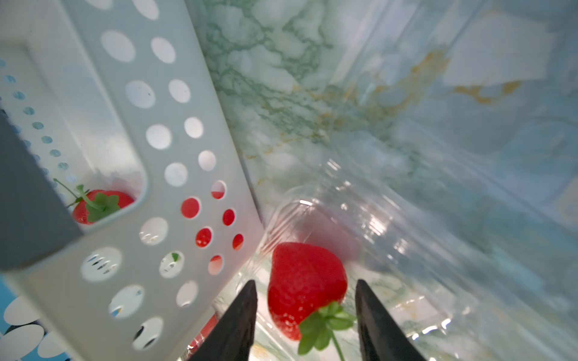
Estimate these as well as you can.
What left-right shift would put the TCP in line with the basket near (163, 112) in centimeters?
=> 5.0 cm to the left
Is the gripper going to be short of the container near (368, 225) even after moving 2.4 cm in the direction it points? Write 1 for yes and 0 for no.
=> 0
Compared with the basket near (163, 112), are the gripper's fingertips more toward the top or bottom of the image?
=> bottom
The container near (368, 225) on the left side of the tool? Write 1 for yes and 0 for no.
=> 0
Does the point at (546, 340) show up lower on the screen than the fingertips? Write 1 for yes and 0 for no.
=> 1
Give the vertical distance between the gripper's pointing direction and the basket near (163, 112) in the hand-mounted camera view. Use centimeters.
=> 7.5 cm up
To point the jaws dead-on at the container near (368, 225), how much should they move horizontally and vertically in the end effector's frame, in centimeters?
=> 3.2 cm to the right; 2.9 cm up
